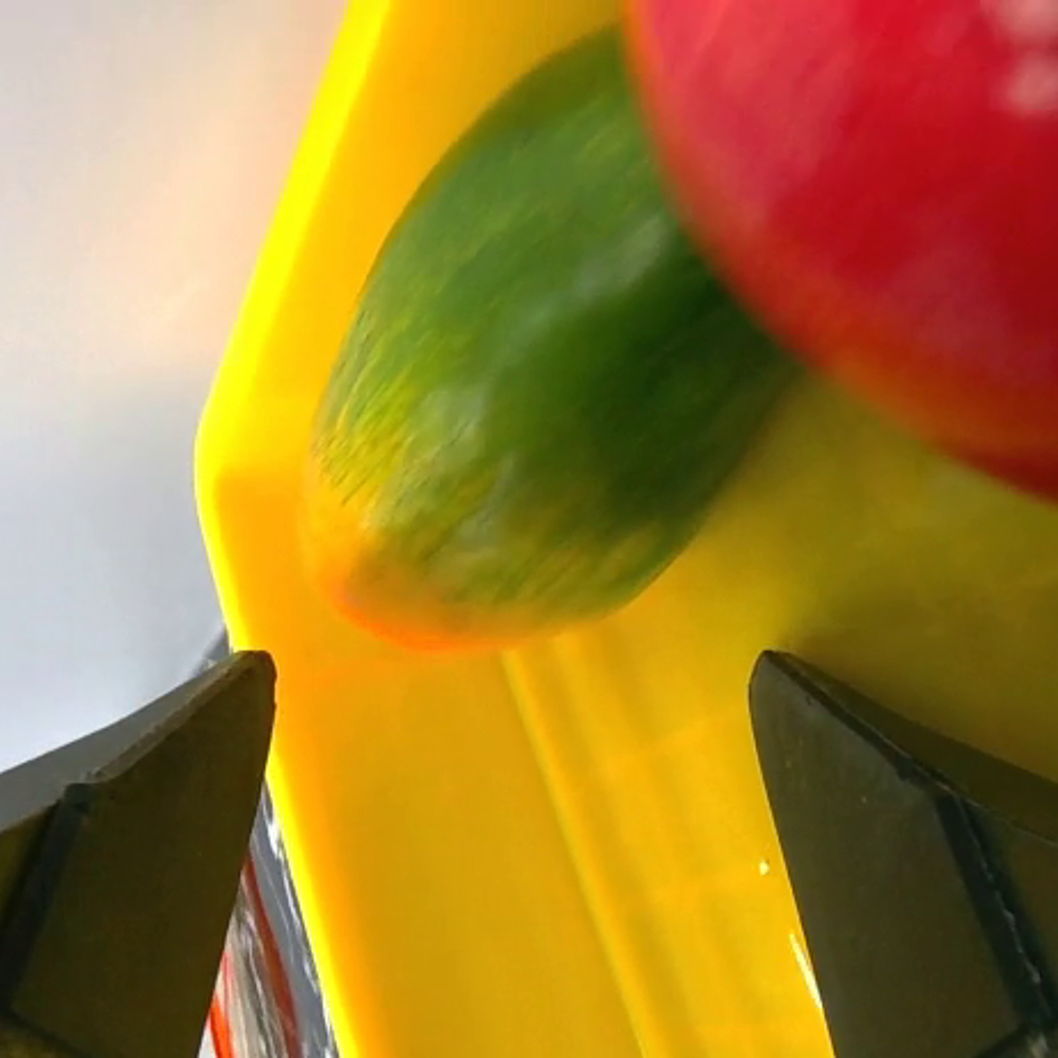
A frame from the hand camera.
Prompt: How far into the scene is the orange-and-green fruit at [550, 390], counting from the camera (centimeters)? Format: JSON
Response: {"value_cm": 10.6}

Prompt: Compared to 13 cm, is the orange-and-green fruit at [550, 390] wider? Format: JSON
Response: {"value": false}

